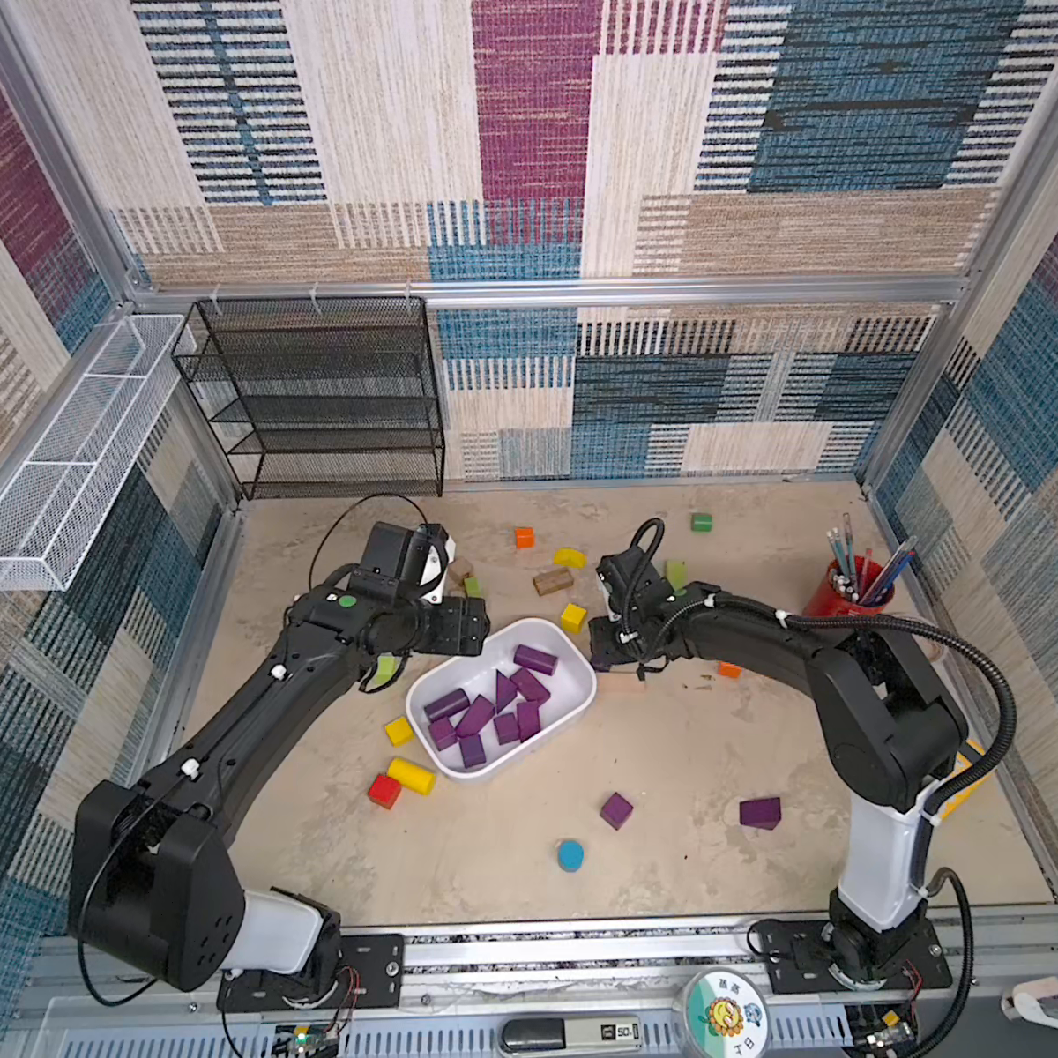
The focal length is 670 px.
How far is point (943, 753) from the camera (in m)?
0.526
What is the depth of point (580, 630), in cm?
102.3
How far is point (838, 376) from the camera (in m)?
1.109
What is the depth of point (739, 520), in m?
1.179
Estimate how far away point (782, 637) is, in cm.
59.4
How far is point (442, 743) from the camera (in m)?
0.904
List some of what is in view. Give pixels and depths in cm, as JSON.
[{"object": "purple cube", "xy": [443, 733], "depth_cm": 90.5}, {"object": "purple cube near yellow", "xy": [506, 726], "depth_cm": 91.7}, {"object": "purple cube", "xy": [616, 808], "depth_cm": 84.6}, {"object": "purple rectangular block", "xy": [480, 711], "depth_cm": 93.5}, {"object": "blue round disc block", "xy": [570, 850], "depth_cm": 81.3}, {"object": "red cube block", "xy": [383, 790], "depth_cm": 86.9}]
